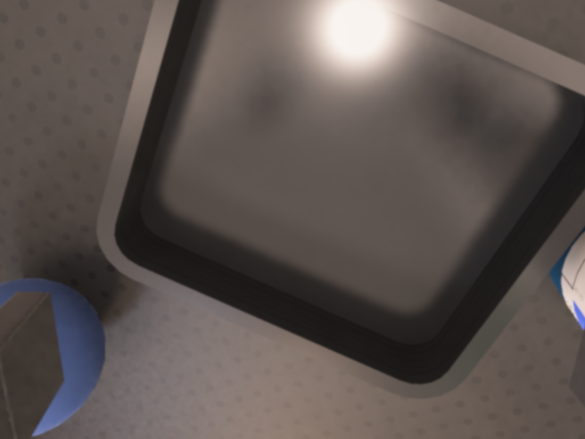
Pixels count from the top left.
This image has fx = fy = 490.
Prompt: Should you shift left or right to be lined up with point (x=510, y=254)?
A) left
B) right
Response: B

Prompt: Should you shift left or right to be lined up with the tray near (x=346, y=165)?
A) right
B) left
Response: A

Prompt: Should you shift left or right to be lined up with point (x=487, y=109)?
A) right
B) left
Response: A

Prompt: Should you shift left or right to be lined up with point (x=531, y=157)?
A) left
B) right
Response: B

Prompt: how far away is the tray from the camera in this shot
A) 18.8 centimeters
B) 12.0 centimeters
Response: A

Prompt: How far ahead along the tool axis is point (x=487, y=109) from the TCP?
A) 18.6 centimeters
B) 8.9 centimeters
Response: B

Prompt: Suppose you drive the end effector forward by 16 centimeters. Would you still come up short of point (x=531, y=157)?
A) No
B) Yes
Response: A

